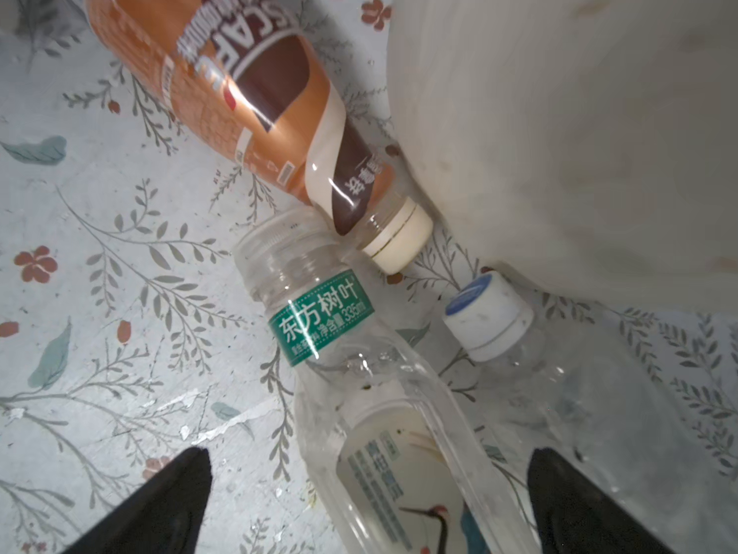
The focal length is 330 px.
[request] Tell me if the crane label at (375, 439) is farther away than the bin wall at (632, 142). Answer in JSON.
[reply] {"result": true}
[request] Check whether the point at (707, 458) lies at a greater depth than the point at (318, 236). Answer in JSON.
[reply] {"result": true}
[request] hey which is further back, the point at (62, 447) or the white-and-blue cap at (490, 318)
Answer in JSON.
[reply] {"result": "point at (62, 447)"}
[request] What distance is the point at (534, 483) from the camera at (cm)? Answer in JSON.
[reply] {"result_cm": 9.3}
[request] How far away does the point at (376, 534) sit from the point where this was shot (cm)? Answer in JSON.
[reply] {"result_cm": 10.3}
